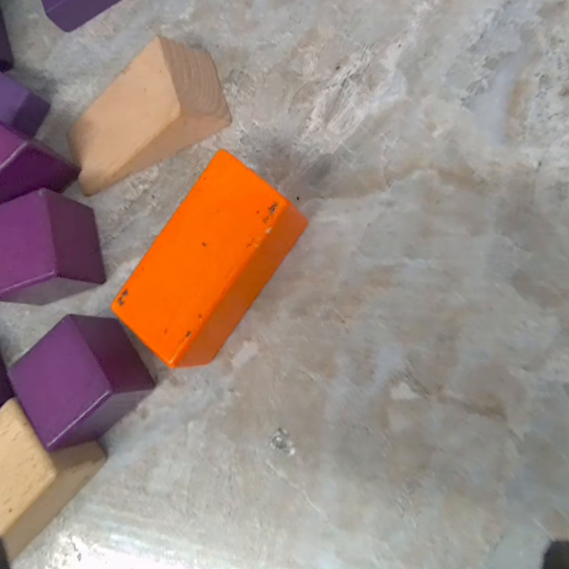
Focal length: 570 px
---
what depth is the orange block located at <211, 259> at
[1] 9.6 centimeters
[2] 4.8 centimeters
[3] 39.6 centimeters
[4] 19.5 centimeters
4

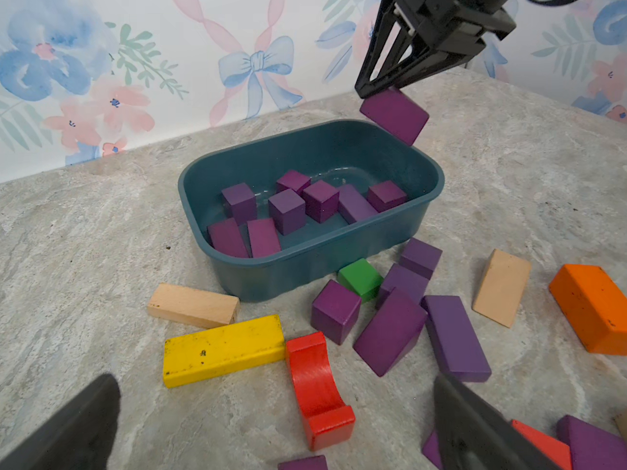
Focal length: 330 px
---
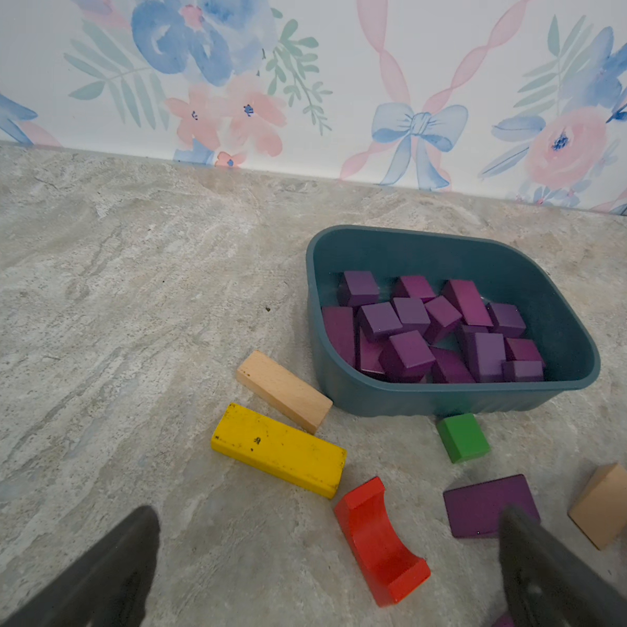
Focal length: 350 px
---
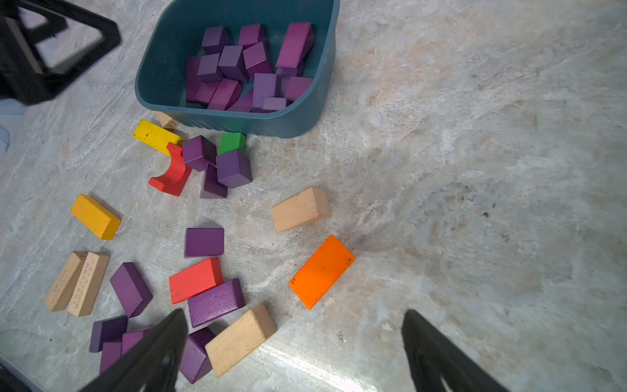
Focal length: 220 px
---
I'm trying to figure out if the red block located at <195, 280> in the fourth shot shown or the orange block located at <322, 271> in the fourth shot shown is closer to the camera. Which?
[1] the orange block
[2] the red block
1

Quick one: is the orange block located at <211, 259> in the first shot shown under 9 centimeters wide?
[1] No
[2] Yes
2

